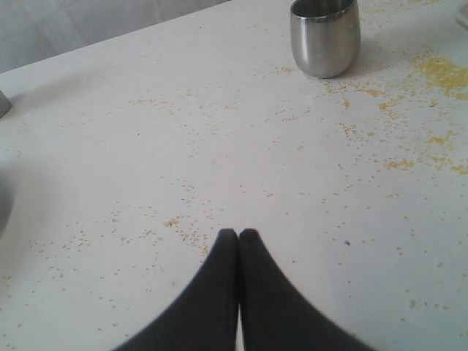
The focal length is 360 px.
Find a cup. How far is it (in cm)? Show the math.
Position in the image: (325, 25)
Edge pixels: (291, 39), (360, 39)
Size in the image = 360 - 291 = 69 px
Actual size: about 7.1 cm
Depth = focal length * actual size / size in the image = 360 * 7.1 / 69 = 37.0 cm
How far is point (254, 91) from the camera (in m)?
0.428
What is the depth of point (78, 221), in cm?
33.8
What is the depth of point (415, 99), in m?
0.346
